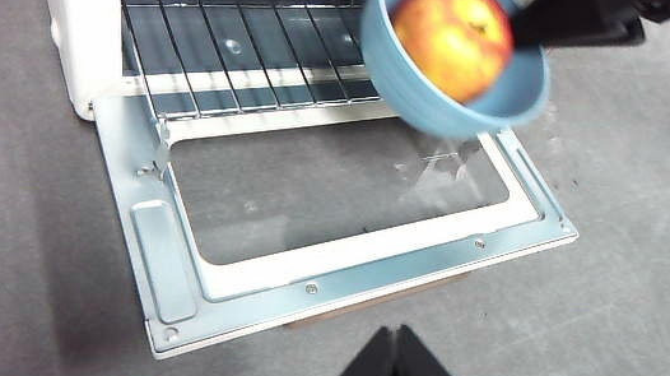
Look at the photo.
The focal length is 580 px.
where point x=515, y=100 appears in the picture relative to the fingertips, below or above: above
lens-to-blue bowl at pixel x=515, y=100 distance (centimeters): 38
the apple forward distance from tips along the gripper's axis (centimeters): 25
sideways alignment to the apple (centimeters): right by 3
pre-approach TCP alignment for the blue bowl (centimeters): right by 8 / up by 0
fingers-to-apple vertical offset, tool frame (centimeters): up by 5
